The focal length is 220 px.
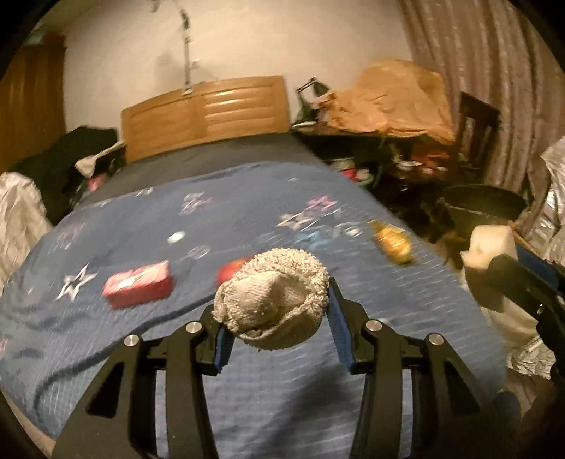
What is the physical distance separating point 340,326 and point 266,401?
16.6cm

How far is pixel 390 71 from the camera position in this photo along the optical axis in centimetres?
116.8

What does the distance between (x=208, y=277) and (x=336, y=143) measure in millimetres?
1211

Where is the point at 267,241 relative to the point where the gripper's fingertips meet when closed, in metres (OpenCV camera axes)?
(-0.034, -0.019, 0.288)

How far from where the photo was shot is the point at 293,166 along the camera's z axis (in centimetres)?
81.1

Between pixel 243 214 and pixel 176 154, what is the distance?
1211 millimetres

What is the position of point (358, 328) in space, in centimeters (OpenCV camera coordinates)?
(2.9, 3.7, 7.6)

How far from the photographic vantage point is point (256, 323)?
7.5 centimetres

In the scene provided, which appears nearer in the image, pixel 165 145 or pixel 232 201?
pixel 232 201

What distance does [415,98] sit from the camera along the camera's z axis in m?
1.054

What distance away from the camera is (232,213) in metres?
0.540

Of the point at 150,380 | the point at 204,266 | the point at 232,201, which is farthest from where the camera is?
the point at 232,201

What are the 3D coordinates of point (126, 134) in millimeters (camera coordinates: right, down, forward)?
(-1417, -879, 1398)

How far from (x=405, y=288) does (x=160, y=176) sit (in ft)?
3.772

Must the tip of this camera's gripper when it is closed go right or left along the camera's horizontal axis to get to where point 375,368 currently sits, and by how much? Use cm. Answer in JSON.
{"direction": "right", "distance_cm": 2.9}

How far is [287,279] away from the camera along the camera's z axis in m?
0.086

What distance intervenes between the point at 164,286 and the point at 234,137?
5.197 ft

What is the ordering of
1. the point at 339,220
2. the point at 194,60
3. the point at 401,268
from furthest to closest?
the point at 194,60 → the point at 339,220 → the point at 401,268

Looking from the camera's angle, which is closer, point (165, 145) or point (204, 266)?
point (204, 266)

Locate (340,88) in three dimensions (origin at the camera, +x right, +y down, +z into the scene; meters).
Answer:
(0.495, -1.291, 1.575)

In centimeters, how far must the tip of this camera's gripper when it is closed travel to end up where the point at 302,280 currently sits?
4.3

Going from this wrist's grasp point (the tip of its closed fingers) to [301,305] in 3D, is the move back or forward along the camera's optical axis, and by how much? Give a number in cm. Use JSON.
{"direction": "back", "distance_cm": 4.6}

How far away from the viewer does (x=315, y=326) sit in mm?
88

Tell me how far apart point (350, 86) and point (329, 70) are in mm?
248

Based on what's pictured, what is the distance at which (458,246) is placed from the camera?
3.603 feet

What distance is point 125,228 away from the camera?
1.735 feet

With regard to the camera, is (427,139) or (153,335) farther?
(427,139)
